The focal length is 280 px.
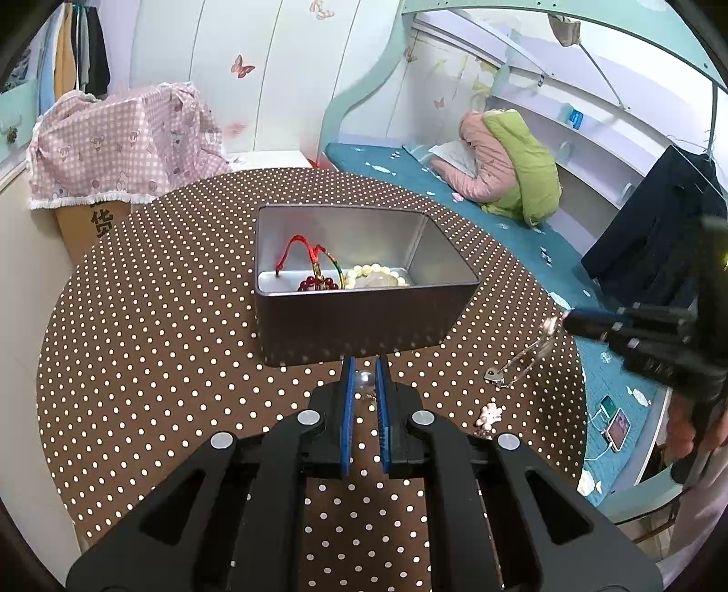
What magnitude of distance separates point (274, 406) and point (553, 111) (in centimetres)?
194.5

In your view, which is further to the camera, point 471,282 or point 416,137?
point 416,137

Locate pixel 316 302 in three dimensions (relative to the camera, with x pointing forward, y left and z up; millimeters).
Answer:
(143, 25, -4)

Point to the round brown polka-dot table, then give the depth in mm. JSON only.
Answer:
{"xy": [159, 342], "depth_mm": 163}

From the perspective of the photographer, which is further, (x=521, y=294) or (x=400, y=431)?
(x=521, y=294)

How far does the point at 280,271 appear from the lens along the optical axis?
9.44 inches

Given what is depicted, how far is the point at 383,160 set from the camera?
141.9cm

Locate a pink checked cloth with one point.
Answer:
(123, 146)

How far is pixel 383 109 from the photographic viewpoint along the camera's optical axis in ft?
4.67

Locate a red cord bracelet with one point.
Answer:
[314,255]

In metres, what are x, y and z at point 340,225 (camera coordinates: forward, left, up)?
(0.222, 0.020, 0.056)

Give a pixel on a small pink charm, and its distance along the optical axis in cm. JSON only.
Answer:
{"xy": [489, 417], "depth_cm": 17.2}

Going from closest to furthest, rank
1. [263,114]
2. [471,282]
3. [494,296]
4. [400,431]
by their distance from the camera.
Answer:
[400,431] → [471,282] → [494,296] → [263,114]

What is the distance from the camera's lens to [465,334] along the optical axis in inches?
9.32

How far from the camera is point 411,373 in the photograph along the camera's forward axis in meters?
0.20

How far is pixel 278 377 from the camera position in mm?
172

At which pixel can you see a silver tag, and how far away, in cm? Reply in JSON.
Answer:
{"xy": [492, 376], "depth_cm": 20.9}

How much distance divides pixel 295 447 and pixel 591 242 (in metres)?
1.74

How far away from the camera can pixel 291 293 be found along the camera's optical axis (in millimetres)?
135

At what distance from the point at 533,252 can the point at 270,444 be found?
1304mm

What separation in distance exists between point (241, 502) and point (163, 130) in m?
1.10

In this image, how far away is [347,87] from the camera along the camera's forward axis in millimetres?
1250

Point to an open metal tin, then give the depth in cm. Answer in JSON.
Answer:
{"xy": [364, 319], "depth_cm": 16.6}
